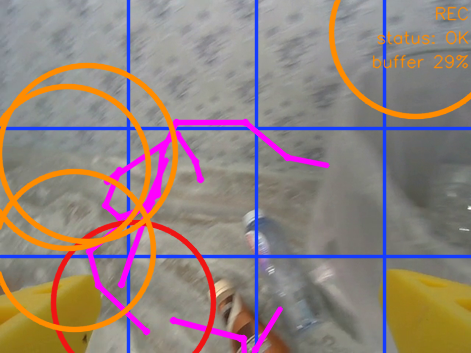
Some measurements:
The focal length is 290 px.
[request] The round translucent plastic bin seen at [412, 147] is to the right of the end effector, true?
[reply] Yes.
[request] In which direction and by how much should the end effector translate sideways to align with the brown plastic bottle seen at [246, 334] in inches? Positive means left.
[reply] -0.5
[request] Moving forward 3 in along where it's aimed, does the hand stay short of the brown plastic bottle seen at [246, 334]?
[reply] Yes.
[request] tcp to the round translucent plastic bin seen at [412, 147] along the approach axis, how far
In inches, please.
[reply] 10.1
